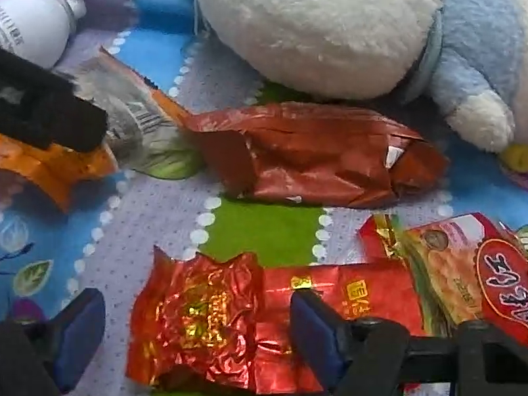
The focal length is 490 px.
To swap the crinkled red foil packet seen at (x=210, y=328) and the red-and-green packet seen at (x=486, y=282), which way should someone at the camera slide the red-and-green packet seen at (x=486, y=282), left or right?
[a] left
[b] right
Answer:
a
If the photo were cut vertically halfway between the crinkled red foil packet seen at (x=210, y=328) and the red-and-green packet seen at (x=486, y=282), would the red-and-green packet seen at (x=486, y=282) be on the right or left piece?
[a] left
[b] right
Answer:
b
Scanning this photo from bottom to top, which of the dark red packet seen at (x=308, y=164) or the red-and-green packet seen at (x=486, y=282) do you reach last?
[a] the red-and-green packet
[b] the dark red packet
Answer:
b
Rejecting the object shown higher in the frame, which of the crinkled red foil packet seen at (x=210, y=328) or the dark red packet seen at (x=308, y=164) would be chosen?
[a] the dark red packet
[b] the crinkled red foil packet
Answer:
b
